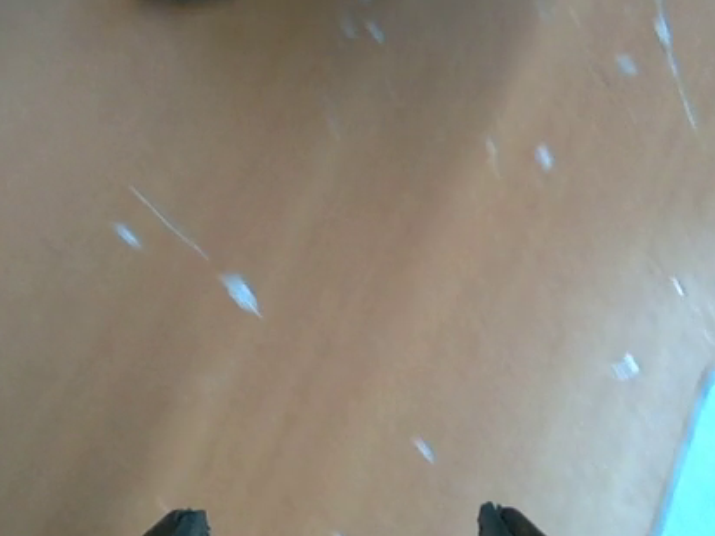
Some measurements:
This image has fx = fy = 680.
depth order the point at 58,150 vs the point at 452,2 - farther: The point at 452,2
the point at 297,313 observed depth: 20.4 cm
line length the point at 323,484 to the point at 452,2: 16.7 cm
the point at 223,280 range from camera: 20.3 cm
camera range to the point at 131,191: 20.6 cm
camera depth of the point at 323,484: 19.1 cm
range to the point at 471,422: 20.2 cm
